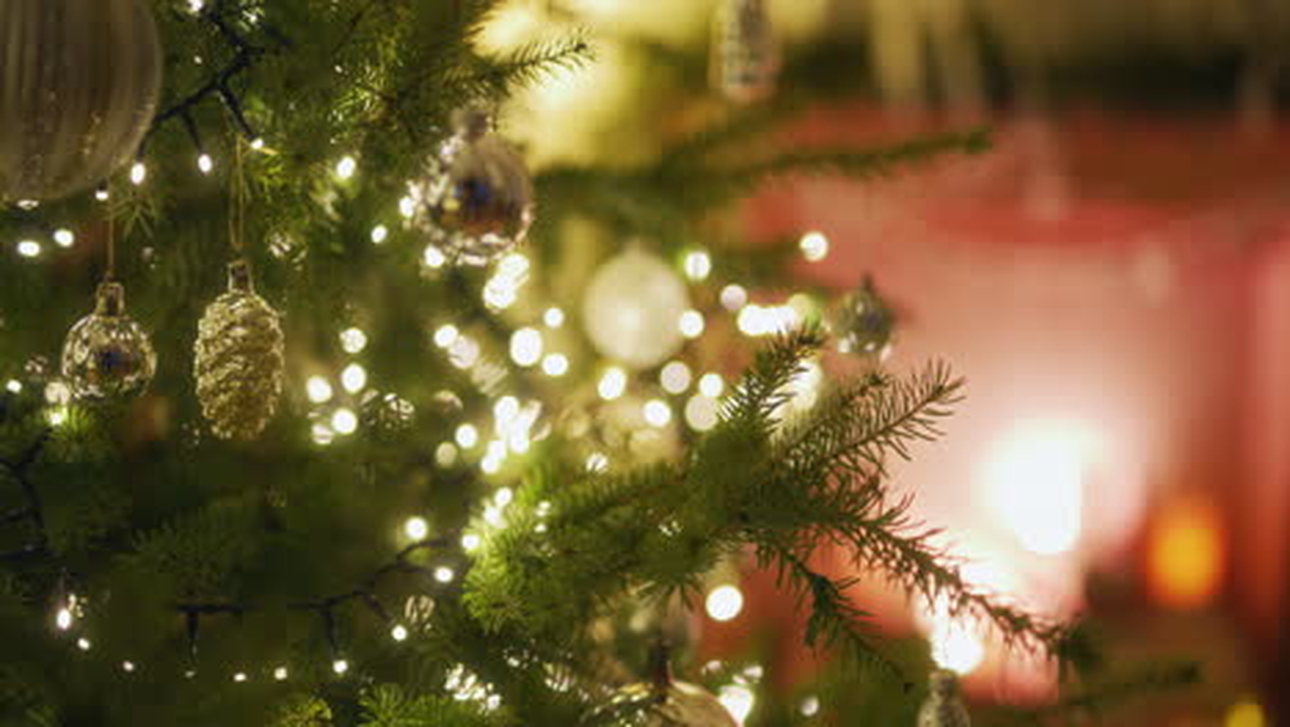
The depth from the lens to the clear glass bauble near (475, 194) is 0.922 m.
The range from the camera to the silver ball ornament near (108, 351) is 0.950 m.
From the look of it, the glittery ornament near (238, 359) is 0.954 m from the camera.
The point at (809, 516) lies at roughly 0.923 m from the camera.
